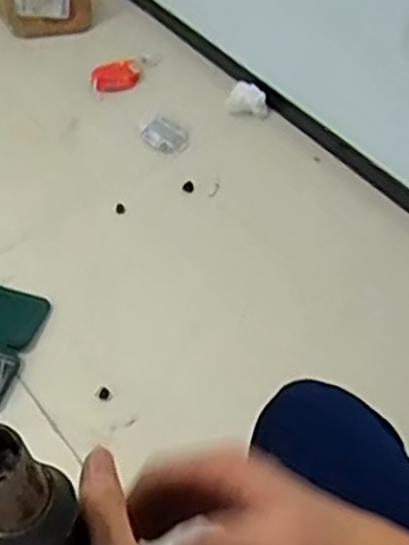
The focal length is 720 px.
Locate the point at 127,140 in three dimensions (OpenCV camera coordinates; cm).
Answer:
(-16.5, -28.3, 155.5)

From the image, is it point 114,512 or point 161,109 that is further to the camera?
point 161,109

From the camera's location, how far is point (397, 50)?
1.226 m

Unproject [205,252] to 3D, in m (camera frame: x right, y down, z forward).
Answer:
(0.001, -0.040, 1.455)

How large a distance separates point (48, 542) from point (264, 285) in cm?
120.1

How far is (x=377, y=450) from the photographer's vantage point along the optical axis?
606mm

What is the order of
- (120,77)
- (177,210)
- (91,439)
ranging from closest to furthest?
(91,439), (177,210), (120,77)

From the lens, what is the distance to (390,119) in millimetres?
1376

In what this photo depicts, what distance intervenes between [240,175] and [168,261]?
0.793 feet

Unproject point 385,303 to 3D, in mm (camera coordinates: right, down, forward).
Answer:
(348, 61, 1399)

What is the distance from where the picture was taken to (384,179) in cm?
143.3

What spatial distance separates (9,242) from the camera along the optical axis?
136.6cm

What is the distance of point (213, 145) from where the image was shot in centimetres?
152.2

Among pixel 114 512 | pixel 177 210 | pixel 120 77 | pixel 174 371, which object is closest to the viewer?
pixel 114 512

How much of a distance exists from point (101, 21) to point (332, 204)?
76.6 cm

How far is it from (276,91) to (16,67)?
700 mm

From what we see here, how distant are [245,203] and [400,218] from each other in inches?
11.98

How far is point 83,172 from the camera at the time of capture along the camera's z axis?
150.2 centimetres

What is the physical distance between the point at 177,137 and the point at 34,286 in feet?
1.491

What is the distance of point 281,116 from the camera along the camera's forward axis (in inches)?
61.51

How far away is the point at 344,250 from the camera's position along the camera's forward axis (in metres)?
1.408

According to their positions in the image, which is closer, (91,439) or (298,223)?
(91,439)
